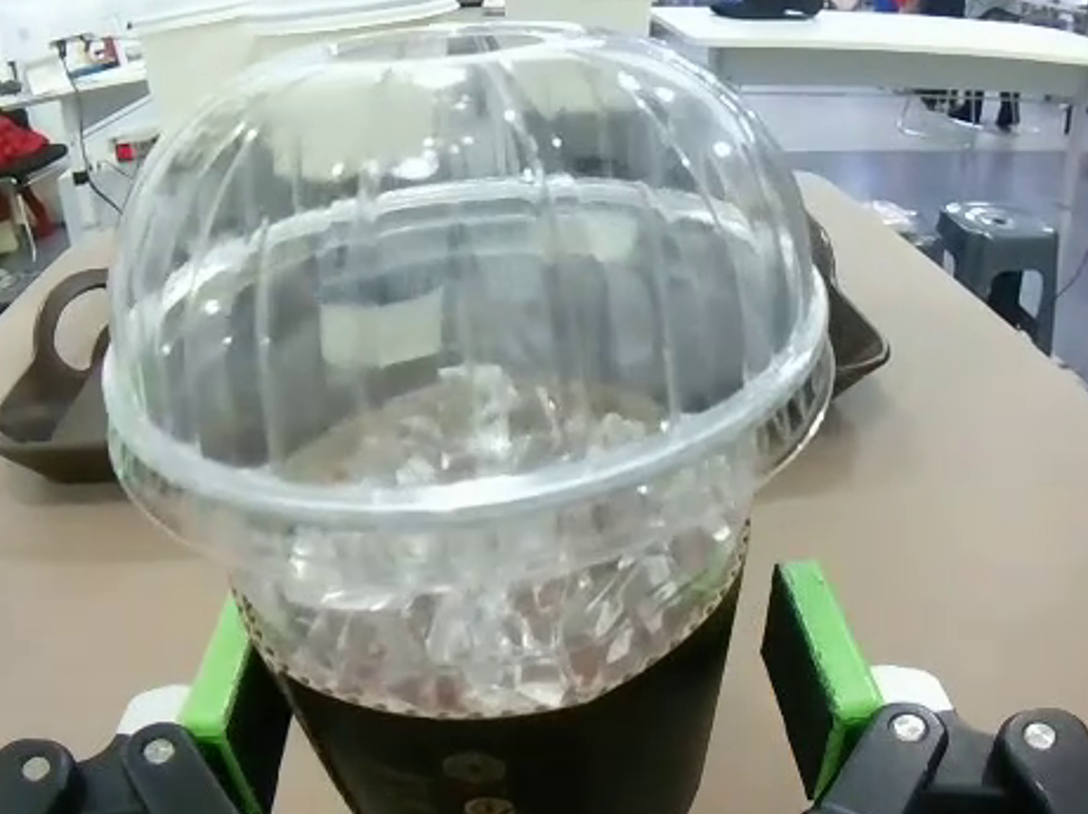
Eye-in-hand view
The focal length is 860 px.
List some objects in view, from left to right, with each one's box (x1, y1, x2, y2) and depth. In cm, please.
- brown tray: [810, 217, 890, 396]; 35.4 cm
- gray step stool: [937, 203, 1060, 354]; 193.3 cm

